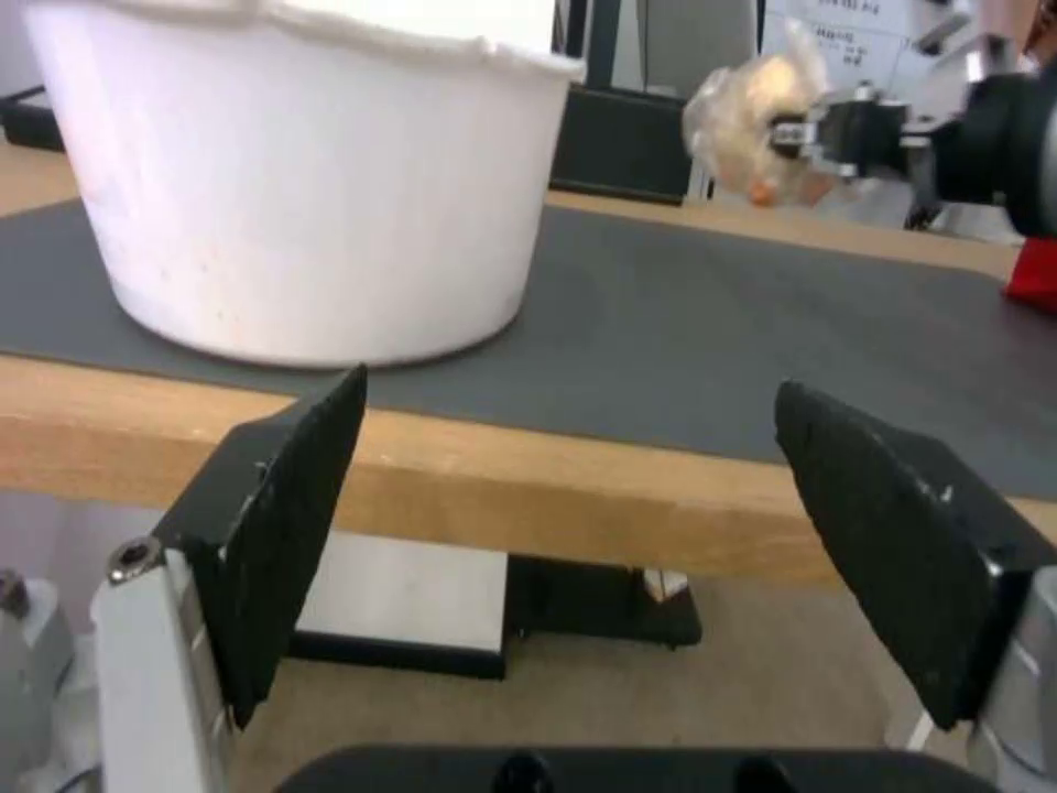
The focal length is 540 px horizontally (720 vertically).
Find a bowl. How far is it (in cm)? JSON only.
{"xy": [307, 186], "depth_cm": 18.0}
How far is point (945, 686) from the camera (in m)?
0.079
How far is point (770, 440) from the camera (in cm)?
22.6
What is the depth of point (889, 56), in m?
2.605
